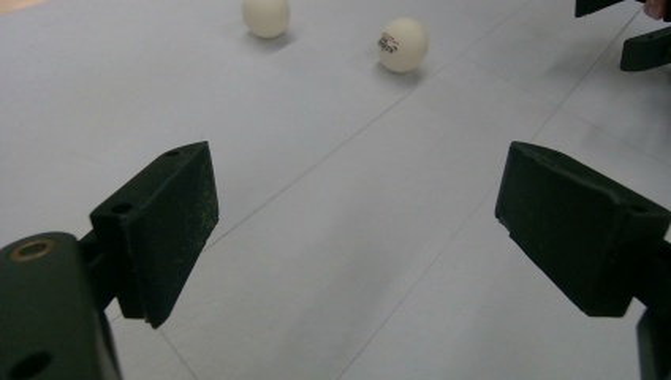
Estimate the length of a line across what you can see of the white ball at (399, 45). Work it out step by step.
Actual size ≈ 3.7 cm
Opposite edges: (379, 45), (428, 45)
Apparent size = 428 − 379 = 49 px
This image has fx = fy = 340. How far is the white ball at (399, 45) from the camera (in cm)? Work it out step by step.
Depth = focal length × actual size / apparent size = 340 × 3.7 / 49 = 25.7 cm
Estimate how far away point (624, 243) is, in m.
0.065
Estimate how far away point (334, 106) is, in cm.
25.2
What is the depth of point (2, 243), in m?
0.175
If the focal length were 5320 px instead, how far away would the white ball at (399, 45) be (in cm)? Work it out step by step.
Depth = focal length × actual size / apparent size = 5320 × 3.7 / 49 = 401.7 cm
